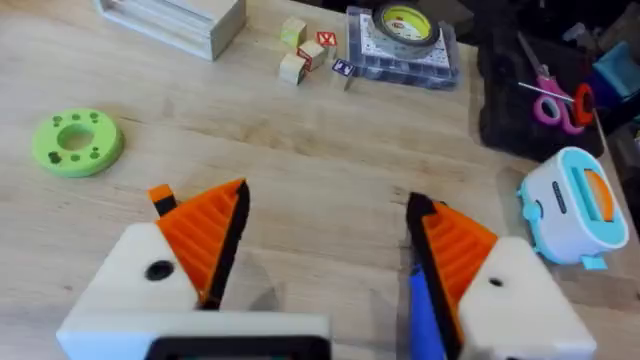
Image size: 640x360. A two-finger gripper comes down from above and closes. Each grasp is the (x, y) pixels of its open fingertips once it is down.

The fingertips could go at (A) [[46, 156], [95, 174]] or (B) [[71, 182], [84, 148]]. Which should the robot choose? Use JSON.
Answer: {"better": "B", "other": "finger_hits_object"}

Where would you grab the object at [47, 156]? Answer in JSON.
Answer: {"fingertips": [[52, 189], [86, 141]]}

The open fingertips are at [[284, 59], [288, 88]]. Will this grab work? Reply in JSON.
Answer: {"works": true}

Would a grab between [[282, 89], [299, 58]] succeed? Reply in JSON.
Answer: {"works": false, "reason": "blocked"}

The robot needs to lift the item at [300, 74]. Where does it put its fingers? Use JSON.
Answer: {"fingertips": [[275, 63], [309, 84]]}

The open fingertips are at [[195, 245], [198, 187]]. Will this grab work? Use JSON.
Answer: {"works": false, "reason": "misses"}

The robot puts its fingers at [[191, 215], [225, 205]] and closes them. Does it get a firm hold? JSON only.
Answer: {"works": false, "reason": "misses"}

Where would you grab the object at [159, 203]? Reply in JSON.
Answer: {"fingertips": [[144, 213], [186, 199]]}

